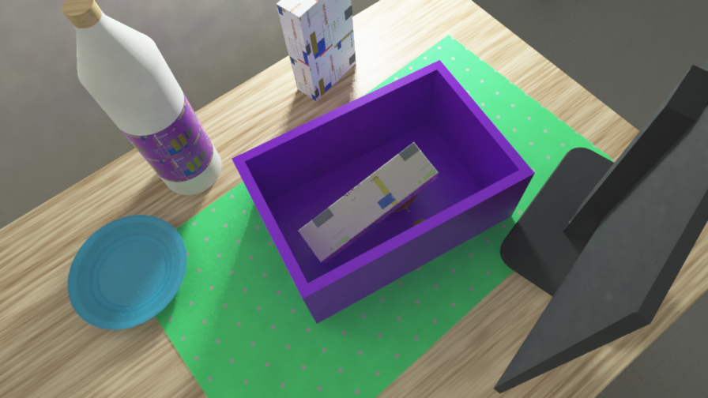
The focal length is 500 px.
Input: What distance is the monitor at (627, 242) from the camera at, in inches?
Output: 13.7 inches.
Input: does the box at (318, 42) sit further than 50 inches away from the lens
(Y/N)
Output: N.
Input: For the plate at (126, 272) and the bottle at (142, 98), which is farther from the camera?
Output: The plate.
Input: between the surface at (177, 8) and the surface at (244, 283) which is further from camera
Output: The surface at (177, 8).
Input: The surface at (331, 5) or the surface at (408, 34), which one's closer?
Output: The surface at (331, 5).
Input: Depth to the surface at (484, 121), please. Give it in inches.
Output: 23.9 inches.
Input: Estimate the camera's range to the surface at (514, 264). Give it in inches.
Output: 25.1 inches.
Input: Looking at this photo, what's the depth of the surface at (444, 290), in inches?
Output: 25.2 inches.
